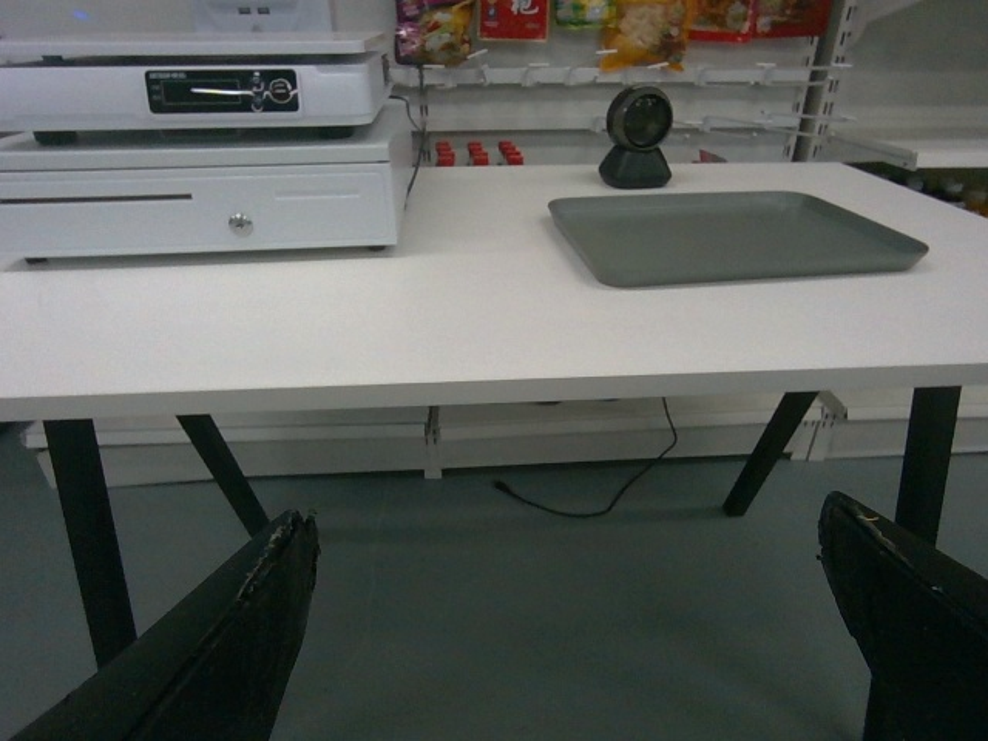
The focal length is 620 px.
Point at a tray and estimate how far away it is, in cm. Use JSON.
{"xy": [808, 232], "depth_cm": 73.8}
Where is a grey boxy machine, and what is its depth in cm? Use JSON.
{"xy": [165, 142], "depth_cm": 60.9}
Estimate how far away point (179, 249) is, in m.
0.636
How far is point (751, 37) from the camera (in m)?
1.412
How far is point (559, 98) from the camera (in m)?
1.480
